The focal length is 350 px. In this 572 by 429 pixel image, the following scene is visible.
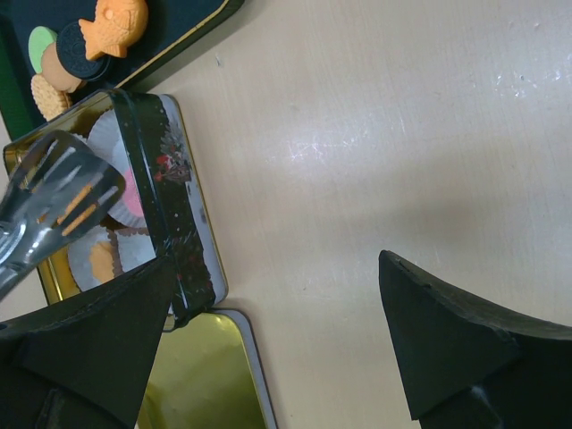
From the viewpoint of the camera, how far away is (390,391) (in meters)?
0.229

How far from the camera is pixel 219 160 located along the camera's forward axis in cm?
26.0

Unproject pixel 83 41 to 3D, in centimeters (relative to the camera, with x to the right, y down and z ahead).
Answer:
(-16.1, -13.8, 27.5)

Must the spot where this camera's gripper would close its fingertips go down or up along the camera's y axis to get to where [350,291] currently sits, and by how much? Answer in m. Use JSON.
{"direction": "down", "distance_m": 0.029}

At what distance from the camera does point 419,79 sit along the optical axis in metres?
0.185

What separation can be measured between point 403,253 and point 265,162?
0.107 m

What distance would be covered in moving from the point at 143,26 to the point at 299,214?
0.594 feet

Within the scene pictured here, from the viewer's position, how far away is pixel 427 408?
99mm

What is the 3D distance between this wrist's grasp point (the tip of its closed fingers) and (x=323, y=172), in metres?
0.091

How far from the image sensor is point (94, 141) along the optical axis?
0.941ft

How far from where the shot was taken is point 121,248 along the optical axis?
0.302m

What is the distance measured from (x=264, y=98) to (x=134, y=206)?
145mm

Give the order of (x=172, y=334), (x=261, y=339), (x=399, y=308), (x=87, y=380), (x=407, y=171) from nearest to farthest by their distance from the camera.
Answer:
(x=87, y=380)
(x=399, y=308)
(x=407, y=171)
(x=261, y=339)
(x=172, y=334)

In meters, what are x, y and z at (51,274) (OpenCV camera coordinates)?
(-0.221, 0.054, 0.327)

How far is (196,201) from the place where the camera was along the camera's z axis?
267 mm

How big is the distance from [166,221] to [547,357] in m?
0.224

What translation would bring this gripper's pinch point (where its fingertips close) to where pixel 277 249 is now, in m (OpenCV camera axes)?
(-0.002, 0.004, 0.101)

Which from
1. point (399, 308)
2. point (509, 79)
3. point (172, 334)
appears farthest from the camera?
point (172, 334)

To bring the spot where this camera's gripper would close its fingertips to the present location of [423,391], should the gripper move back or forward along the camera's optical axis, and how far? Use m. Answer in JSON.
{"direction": "back", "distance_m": 0.047}

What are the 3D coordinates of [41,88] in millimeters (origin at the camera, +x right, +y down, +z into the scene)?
(-222, -116, 314)

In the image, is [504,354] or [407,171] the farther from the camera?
[407,171]

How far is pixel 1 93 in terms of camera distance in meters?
0.356

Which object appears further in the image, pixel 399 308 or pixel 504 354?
pixel 399 308

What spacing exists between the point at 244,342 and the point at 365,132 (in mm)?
176

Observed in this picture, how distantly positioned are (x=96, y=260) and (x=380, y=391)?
0.271m

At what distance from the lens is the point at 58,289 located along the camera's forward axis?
330mm

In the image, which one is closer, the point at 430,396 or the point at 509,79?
the point at 430,396
